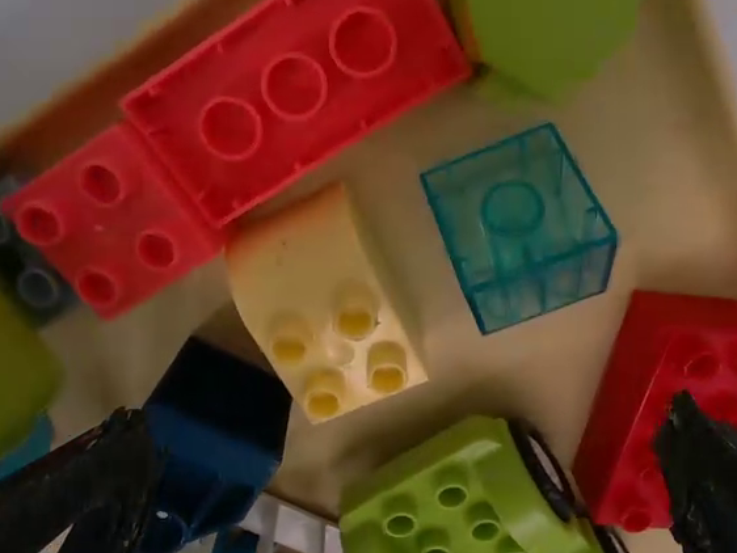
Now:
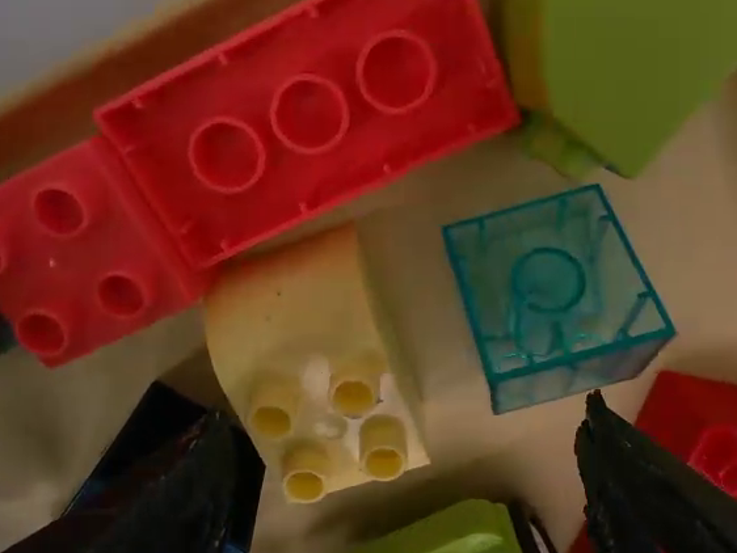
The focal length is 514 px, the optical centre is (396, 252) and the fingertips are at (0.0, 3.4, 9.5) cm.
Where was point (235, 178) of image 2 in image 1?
[239, 147]
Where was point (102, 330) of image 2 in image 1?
[145, 282]
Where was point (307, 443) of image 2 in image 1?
[322, 369]
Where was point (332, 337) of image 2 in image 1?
[332, 276]
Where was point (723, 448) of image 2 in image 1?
[688, 348]
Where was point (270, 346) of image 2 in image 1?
[283, 288]
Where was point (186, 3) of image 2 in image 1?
[182, 5]
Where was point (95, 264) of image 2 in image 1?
[133, 226]
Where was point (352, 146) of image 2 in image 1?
[333, 109]
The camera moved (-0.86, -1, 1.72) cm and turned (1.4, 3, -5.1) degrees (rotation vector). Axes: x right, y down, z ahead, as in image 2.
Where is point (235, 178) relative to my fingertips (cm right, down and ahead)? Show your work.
In image 1: (239, 147)
Lens distortion: small
Without the rotation = (239, 147) rotated by (-1.4, -3, 5.1) degrees = (220, 143)
Parallax in y = 143 - 178 = -35 px
Pixels from centre = 143 - 252 = -109 px
Depth = (focal length * move down - pixels from centre * move ahead) / parallax = (514 * (-1) - (-109) * 1.72) / (-35) = (-514 - (-187.48)) / (-35) = -326.52 / (-35) = 9.3 cm
Right of the camera = (x - centre x) * depth / focal length = (235 - 396) * 9.3 / 514 = -2.9 cm
Down from the camera = (y - centre y) * depth / focal length = (178 - 252) * 9.3 / 514 = -1.3 cm
Offset = (right, down, depth) - fingertips = (-2.9, -1.3, 9.3) - (0.0, 3.4, 9.5) = (-2.9, -4.7, -0.2) cm
Between the fingers? no
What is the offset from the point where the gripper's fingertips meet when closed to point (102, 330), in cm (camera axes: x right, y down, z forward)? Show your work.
In image 1: (145, 282)
Lens distortion: small
Without the rotation = (145, 282) rotated by (-1.4, -3, 5.1) degrees = (108, 271)
Parallax in y = 271 - 330 = -59 px
Pixels from centre = 271 - 252 = 19 px
Depth = (focal length * move down - pixels from centre * move ahead) / parallax = (514 * (-1) - 19 * 1.72) / (-59) = (-514 - 32.68) / (-59) = -546.68 / (-59) = 9.3 cm
Right of the camera = (x - centre x) * depth / focal length = (102 - 396) * 9.3 / 514 = -5.3 cm
Down from the camera = (y - centre y) * depth / focal length = (330 - 252) * 9.3 / 514 = 1.4 cm
Offset = (right, down, depth) - fingertips = (-5.3, 1.4, 9.3) - (0.0, 3.4, 9.5) = (-5.3, -2.0, -0.2) cm
Between the fingers? no
